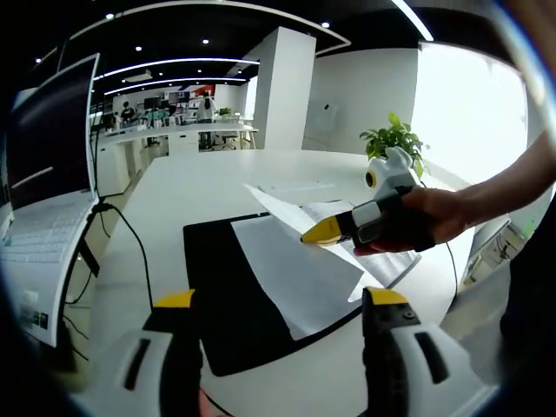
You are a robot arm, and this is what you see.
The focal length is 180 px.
measured distance the spot at pixel (392, 110) to the spot at pixel (182, 131) (cm): 291
the spot at pixel (313, 349) to the spot at pixel (289, 124) dist (cm): 310
depth reading for the spot at pixel (289, 124) (cm): 284
depth to the spot at pixel (363, 115) (cm): 247
direct distance the spot at pixel (303, 147)–the spot at pixel (383, 248) (cm): 394
lens-to-spot at pixel (182, 131) distance (cm): 189
